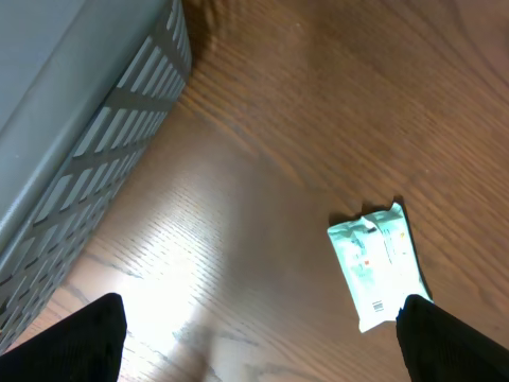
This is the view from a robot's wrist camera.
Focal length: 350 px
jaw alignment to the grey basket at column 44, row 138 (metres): left by 0.069, up by 0.039
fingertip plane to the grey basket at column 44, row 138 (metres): 0.035
